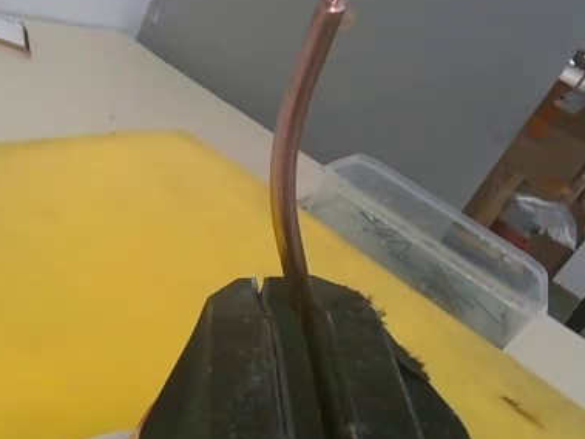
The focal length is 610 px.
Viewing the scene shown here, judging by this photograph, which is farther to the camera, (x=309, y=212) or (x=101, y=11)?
(x=101, y=11)

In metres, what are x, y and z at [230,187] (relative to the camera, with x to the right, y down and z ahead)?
(-0.049, -0.025, 0.487)

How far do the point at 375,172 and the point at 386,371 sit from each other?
56.5cm

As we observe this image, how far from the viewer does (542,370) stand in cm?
51.9

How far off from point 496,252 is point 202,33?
0.486 meters

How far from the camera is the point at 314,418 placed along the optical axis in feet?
0.207

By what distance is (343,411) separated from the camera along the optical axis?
6.1 centimetres

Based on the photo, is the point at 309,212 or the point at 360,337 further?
the point at 309,212

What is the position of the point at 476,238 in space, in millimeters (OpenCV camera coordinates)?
(174, 19, 606)

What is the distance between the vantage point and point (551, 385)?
1.530 feet

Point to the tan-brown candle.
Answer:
(292, 141)

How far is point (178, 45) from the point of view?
2.804 feet

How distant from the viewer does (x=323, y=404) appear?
0.064 m

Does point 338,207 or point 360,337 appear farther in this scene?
point 338,207

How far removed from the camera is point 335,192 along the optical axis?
0.507m

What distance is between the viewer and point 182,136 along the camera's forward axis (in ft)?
1.739

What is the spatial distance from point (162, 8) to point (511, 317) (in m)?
0.628
